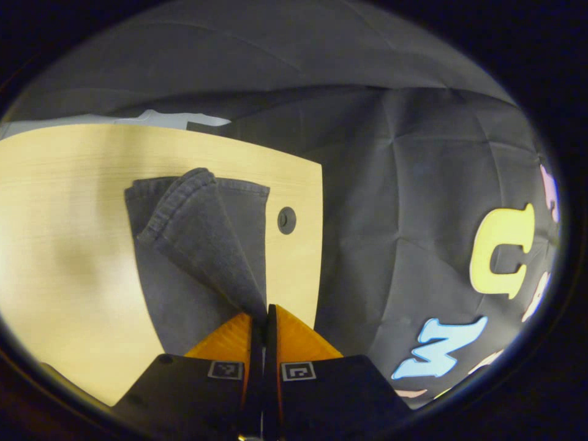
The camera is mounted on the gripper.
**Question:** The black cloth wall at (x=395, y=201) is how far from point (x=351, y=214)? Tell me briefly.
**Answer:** About 18.8 centimetres.

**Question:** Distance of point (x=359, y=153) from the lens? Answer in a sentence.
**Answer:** Its depth is about 78.0 centimetres.

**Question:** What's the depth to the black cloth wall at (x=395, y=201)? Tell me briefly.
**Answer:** Close to 66.4 centimetres.

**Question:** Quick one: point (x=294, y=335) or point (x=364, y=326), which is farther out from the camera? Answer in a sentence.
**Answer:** Point (x=364, y=326) sits farther back.

